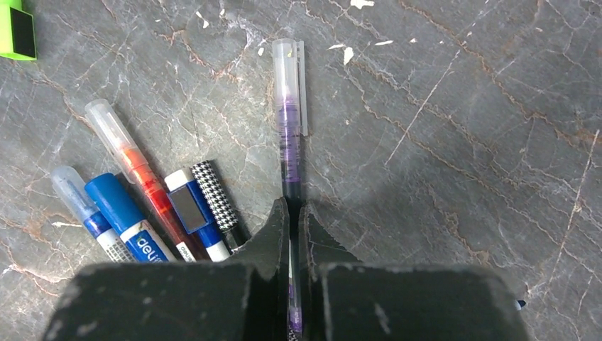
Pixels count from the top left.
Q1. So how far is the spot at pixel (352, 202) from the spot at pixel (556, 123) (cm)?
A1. It's about 9.8 cm.

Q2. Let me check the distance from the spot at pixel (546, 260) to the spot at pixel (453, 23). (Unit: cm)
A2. 11.8 cm

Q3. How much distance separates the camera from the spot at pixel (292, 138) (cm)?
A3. Somewhere near 14.8 cm.

